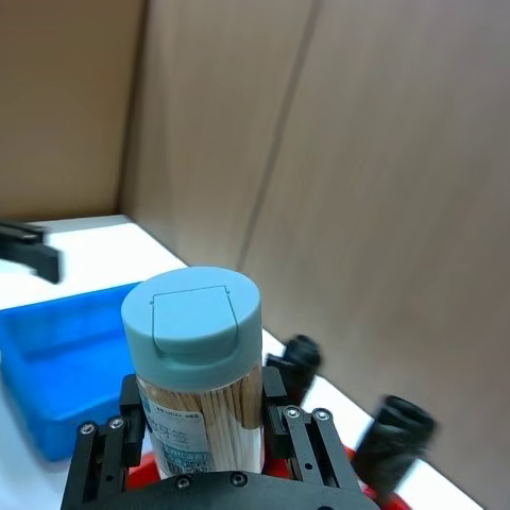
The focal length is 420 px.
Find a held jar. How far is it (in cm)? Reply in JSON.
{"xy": [194, 362], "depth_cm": 12.0}
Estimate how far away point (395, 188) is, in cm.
49.5
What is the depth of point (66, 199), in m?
0.886
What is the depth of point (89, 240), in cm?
83.0
